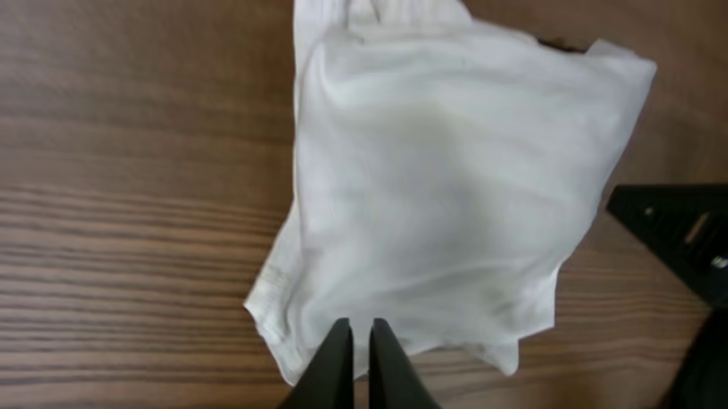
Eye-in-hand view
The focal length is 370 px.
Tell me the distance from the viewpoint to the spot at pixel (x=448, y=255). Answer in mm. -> Roughly 217 mm.
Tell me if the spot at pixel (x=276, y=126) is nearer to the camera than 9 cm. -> No.
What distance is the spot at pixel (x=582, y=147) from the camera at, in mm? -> Roughly 217 mm.
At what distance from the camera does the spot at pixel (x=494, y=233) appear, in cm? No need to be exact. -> Roughly 22 cm.
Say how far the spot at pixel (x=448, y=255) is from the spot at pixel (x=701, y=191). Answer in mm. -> Roughly 153 mm.
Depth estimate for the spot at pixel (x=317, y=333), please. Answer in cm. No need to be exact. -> Roughly 21 cm.
